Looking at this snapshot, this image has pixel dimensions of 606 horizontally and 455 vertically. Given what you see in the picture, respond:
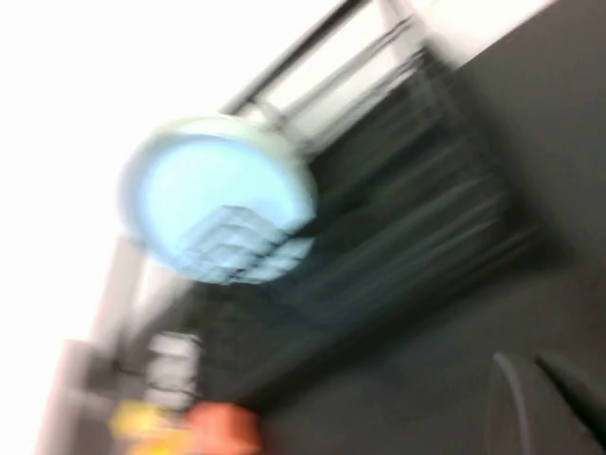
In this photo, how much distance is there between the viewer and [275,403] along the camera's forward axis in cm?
55.8

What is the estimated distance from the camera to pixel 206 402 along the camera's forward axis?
2.001ft

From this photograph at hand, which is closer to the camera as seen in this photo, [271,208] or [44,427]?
[271,208]

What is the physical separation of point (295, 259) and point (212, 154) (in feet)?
0.481

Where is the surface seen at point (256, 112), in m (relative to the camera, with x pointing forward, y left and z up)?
(0.677, 0.053, 0.151)

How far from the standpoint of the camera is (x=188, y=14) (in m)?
0.611

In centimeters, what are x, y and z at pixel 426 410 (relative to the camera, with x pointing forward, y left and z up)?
(42.9, -9.3, -12.7)

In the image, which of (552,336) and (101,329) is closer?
(552,336)

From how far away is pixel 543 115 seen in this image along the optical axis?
0.495m

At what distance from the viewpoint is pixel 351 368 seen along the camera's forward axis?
0.505 metres

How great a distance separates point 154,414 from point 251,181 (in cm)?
30.3

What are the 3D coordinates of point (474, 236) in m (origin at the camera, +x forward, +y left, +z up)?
(0.460, -0.139, 0.003)

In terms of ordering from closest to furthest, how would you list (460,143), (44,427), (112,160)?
(460,143) → (112,160) → (44,427)

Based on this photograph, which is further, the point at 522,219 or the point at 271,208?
the point at 271,208

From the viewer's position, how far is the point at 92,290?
3.010 feet

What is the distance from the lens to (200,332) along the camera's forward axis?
697 mm

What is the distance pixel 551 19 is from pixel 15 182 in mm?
668

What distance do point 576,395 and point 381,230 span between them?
1.499 feet

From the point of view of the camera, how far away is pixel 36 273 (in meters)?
0.889

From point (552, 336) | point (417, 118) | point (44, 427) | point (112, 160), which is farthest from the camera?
point (44, 427)

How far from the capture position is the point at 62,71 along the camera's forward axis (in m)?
0.659

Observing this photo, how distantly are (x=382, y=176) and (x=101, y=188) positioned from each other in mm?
394

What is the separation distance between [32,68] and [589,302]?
0.612 meters
